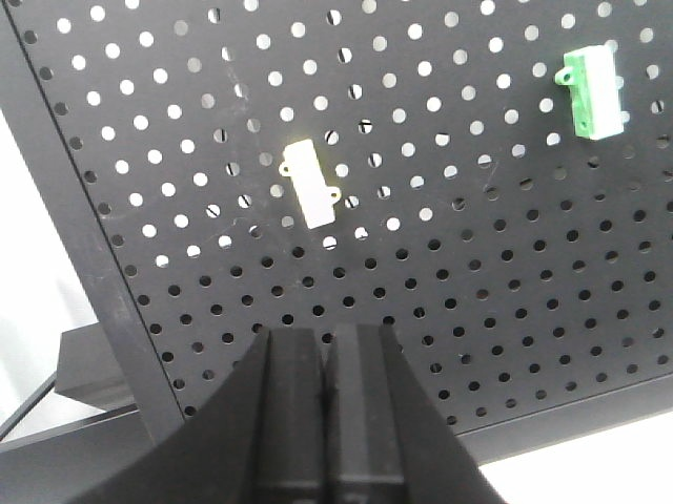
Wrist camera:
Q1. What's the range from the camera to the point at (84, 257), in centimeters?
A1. 24.6cm

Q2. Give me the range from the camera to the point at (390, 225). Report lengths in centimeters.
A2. 24.0cm

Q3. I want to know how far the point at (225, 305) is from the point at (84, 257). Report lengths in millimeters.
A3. 70mm

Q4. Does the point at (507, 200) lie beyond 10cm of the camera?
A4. yes

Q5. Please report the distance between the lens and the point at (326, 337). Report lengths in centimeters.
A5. 23.8cm

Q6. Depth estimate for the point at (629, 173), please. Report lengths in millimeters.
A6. 241mm

